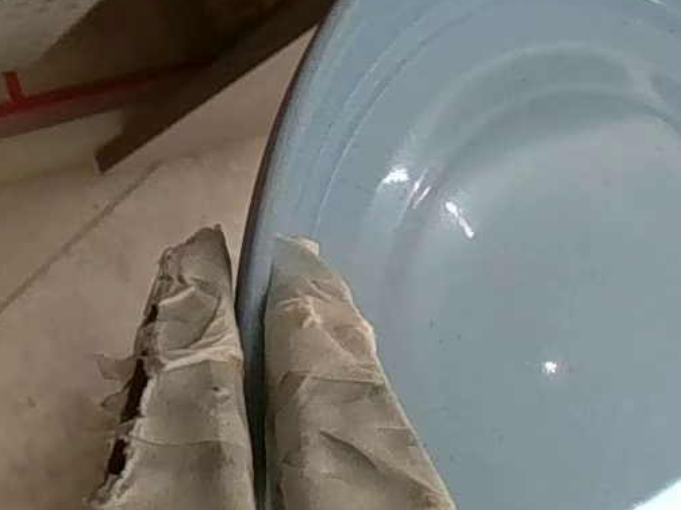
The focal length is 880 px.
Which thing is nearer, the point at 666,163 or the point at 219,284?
the point at 219,284

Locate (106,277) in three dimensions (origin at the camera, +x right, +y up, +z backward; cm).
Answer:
(-17.4, -1.6, -63.5)

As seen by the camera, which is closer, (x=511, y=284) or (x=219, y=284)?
(x=219, y=284)

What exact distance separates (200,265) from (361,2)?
1.79 inches

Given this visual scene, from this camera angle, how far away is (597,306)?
18.3 centimetres

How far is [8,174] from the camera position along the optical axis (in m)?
0.541

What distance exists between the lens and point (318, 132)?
5.22 inches

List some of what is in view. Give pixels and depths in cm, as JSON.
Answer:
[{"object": "dish", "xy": [656, 252], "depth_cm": 19.1}]

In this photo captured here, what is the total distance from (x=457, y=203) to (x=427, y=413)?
0.038 metres

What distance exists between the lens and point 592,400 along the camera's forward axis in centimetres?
18.1

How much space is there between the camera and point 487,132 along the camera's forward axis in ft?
0.556

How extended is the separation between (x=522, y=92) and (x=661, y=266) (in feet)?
0.159

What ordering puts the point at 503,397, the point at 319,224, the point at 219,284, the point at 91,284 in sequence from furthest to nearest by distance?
the point at 91,284 > the point at 503,397 > the point at 319,224 > the point at 219,284

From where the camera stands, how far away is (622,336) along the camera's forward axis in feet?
0.609

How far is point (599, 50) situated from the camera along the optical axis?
182 millimetres

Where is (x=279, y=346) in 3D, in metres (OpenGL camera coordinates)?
(-0.007, -0.010, -0.099)

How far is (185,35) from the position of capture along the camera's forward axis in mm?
626

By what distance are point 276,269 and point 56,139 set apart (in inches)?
18.33
